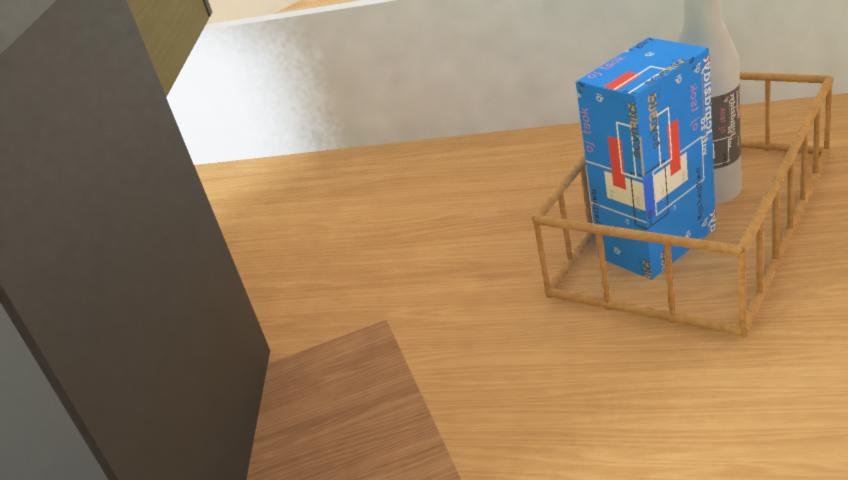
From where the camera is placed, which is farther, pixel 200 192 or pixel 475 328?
pixel 475 328

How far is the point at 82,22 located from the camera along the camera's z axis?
0.545 metres

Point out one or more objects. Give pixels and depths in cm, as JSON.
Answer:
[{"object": "box", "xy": [649, 149], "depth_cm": 70.7}]

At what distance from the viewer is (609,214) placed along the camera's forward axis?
77.0 centimetres

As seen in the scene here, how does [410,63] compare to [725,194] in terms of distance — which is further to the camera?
[410,63]

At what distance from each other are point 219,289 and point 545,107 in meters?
0.502

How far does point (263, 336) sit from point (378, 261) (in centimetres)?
15.4

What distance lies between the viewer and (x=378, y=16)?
101.2 cm

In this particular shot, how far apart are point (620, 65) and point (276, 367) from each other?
0.398 m

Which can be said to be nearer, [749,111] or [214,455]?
[214,455]

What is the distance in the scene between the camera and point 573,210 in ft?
2.921

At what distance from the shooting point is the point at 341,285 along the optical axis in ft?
2.849

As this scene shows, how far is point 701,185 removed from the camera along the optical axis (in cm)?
77.4

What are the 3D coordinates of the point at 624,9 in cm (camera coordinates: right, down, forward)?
(22.0, -25.3, 95.7)

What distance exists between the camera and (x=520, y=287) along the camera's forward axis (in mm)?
803

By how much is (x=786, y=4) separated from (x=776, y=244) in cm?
32.7

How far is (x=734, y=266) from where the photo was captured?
0.763 meters

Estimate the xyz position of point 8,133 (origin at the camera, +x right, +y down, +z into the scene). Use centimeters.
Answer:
(-20.8, -5.3, 43.6)
